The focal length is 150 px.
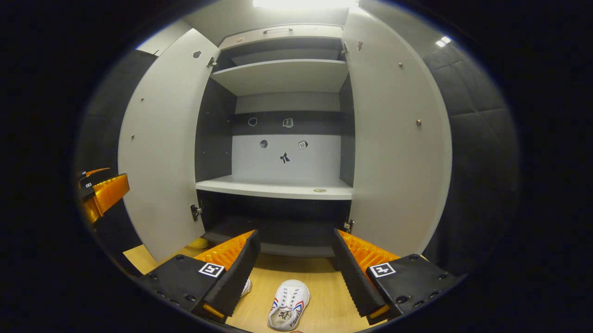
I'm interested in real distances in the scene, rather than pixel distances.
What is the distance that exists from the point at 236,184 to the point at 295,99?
0.465 m

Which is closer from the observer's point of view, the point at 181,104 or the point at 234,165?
the point at 181,104

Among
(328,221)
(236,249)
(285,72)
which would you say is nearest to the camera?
(236,249)

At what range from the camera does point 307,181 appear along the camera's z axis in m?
0.563

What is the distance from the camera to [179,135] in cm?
29.9

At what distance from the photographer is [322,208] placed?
619 mm

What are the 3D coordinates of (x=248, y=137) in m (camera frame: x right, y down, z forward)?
(-0.220, -0.166, 0.611)

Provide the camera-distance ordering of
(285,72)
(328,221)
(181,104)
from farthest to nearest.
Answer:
(328,221), (285,72), (181,104)

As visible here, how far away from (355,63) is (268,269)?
0.738 meters

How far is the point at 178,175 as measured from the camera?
12.08 inches

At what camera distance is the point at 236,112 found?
0.596 metres

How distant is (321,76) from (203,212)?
0.670 m

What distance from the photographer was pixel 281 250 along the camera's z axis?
35.4 centimetres

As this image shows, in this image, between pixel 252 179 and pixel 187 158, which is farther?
pixel 252 179

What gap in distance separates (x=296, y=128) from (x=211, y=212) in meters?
0.504

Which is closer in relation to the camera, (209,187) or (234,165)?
(209,187)

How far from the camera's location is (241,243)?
109 millimetres

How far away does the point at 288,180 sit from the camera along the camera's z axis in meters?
0.584

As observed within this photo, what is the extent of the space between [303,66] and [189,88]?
36.5 centimetres

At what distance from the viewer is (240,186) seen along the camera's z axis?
416 mm

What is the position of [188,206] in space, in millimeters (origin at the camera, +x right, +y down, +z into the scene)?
(-322, 119, 334)

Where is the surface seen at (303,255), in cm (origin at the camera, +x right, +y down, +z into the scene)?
(1.5, 26.3, 34.2)

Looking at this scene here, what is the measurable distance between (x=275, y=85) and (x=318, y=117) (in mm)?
237
